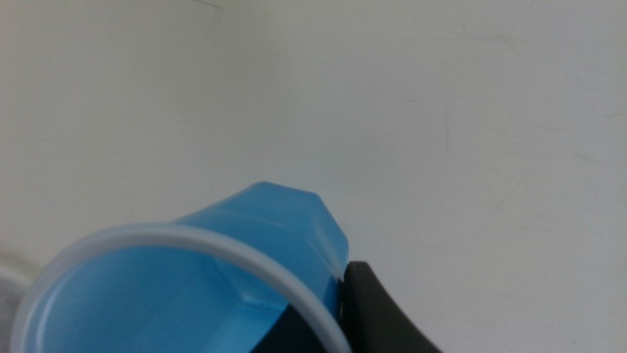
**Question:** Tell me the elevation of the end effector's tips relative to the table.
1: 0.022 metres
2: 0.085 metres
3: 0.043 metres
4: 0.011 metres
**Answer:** 2

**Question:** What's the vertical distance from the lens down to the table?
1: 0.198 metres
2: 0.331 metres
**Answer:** 1

